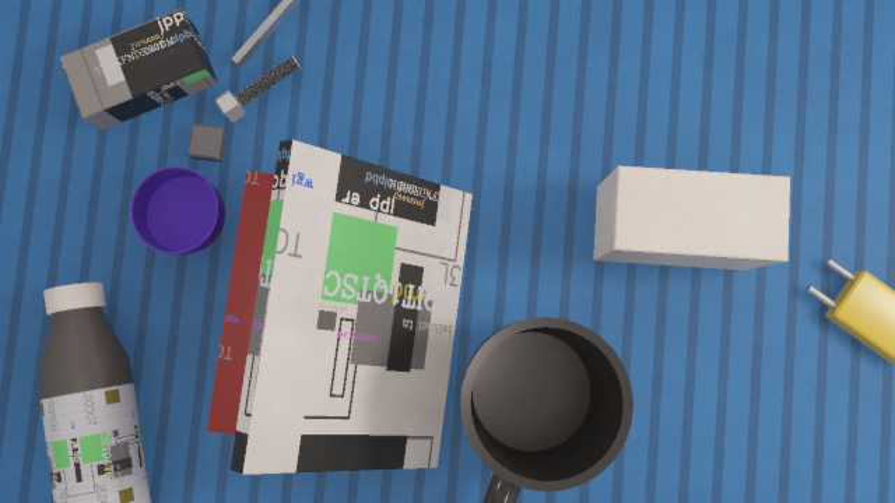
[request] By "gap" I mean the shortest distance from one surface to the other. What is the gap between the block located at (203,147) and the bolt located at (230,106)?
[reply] Around 0.5 centimeters
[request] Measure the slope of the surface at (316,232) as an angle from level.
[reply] Around 46 deg
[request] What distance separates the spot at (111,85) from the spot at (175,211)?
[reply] Around 7.8 centimeters
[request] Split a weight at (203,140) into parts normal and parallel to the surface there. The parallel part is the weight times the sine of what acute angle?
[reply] Around 0 deg
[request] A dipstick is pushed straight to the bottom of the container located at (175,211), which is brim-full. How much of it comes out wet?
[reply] Around 1.8 centimeters
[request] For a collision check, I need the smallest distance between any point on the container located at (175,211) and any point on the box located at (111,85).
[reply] Around 4.2 centimeters
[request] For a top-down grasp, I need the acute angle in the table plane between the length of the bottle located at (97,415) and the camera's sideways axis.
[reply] Around 80 deg
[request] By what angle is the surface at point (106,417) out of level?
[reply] Around 42 deg
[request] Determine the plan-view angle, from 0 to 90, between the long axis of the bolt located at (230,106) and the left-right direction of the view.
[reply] Around 35 deg
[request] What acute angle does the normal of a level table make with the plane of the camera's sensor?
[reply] Around 85 deg
